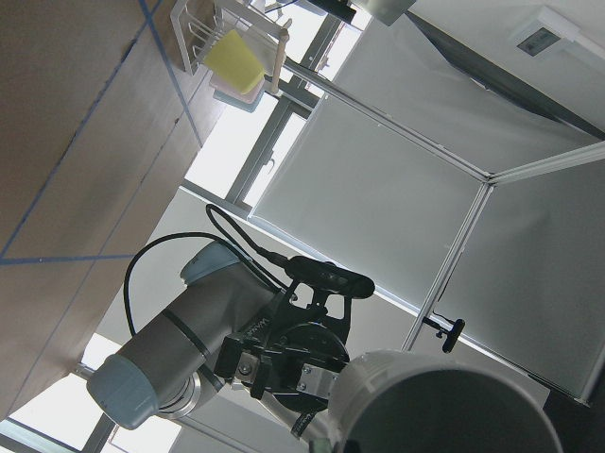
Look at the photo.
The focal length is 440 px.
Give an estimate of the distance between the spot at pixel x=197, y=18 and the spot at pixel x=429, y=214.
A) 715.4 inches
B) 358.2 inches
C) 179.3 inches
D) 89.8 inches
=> D
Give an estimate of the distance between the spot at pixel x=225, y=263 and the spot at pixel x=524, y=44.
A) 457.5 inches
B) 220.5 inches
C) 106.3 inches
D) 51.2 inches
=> C
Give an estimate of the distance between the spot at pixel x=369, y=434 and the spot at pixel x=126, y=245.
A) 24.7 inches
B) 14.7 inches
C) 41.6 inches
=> C
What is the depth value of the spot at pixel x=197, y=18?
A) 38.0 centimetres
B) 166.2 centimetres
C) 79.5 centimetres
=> C
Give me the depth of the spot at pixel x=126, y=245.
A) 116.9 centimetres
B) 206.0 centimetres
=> A
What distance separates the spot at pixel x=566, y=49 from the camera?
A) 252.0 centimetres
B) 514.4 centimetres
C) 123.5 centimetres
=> A
